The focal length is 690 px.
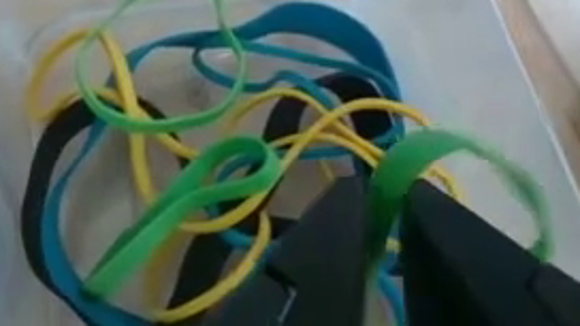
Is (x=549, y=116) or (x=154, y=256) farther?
(x=549, y=116)

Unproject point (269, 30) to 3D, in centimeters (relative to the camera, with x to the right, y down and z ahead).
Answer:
(-0.7, -4.7, 24.5)

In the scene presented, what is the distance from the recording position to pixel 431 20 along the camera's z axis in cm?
27.4

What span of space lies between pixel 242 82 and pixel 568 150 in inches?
5.07

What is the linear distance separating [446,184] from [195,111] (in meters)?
0.089

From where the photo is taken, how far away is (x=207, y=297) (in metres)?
0.187

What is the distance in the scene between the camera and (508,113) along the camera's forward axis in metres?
0.261

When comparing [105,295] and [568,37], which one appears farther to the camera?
[568,37]

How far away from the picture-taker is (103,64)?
0.246 m

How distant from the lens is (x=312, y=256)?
0.253 feet

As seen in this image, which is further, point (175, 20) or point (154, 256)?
point (175, 20)

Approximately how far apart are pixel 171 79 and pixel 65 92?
36 millimetres

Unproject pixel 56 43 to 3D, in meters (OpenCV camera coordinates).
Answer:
(-0.077, -0.040, 0.234)

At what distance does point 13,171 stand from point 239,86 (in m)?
0.079

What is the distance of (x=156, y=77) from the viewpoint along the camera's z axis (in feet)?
0.807

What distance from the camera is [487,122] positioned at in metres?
0.258

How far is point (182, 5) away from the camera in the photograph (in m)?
0.262

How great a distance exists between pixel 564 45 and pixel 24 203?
210mm

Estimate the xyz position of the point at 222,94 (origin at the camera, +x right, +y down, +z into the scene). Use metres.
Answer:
(-0.023, -0.024, 0.247)

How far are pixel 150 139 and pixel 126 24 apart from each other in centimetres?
5.3

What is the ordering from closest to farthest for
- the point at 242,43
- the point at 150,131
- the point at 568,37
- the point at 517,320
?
the point at 517,320
the point at 150,131
the point at 242,43
the point at 568,37

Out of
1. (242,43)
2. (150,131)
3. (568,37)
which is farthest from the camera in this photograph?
(568,37)

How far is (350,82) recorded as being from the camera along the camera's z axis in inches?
8.75
